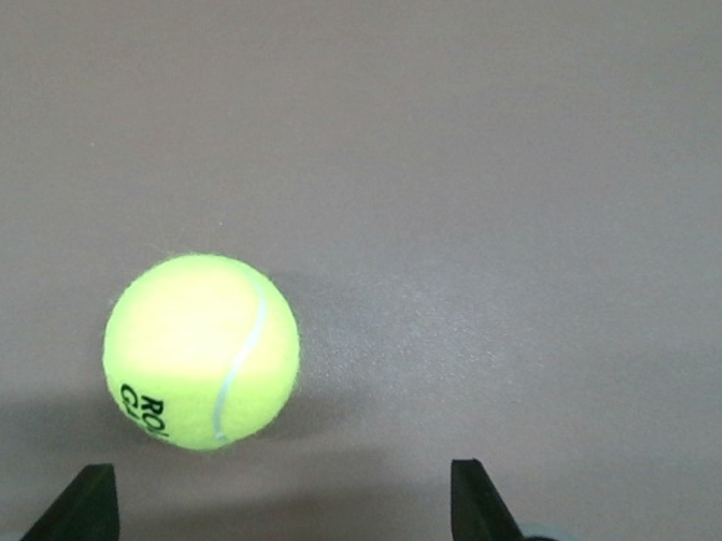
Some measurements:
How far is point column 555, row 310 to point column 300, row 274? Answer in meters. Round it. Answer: approx 0.11 m
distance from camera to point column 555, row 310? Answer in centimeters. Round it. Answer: Its depth is about 25 cm.
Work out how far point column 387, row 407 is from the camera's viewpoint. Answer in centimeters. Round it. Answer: The depth is 23 cm.
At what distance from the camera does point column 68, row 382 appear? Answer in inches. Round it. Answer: Depth: 9 in.
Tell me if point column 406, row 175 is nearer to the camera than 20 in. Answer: yes
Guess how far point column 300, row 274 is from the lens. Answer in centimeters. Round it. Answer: Estimated at 24 cm.
